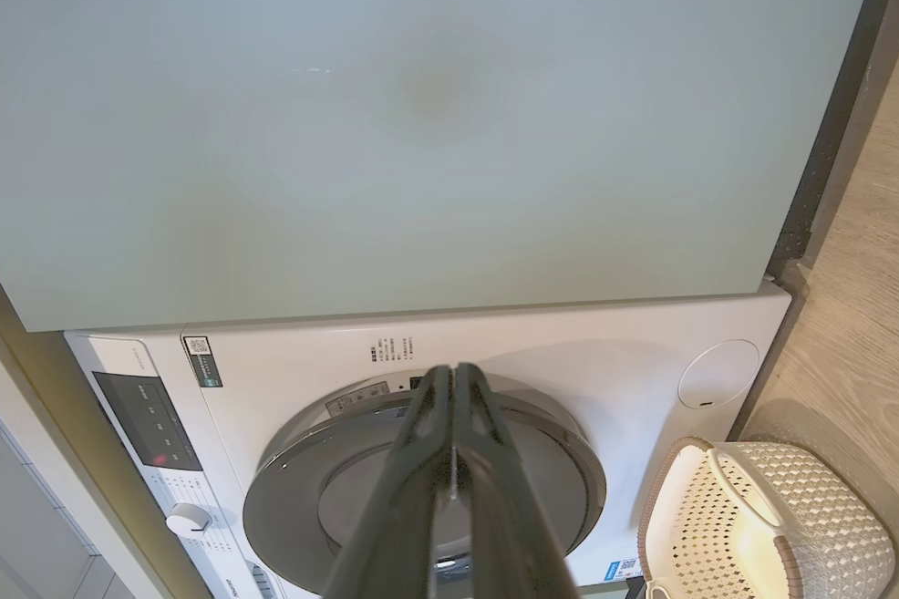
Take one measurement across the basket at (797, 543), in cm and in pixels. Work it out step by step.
True span ≈ 31.6 cm
Edge pixels: (638, 543), (891, 543)
Apparent span = 891 - 638 = 253 px
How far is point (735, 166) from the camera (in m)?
0.416
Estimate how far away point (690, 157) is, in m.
0.407
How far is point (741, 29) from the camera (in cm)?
35.6
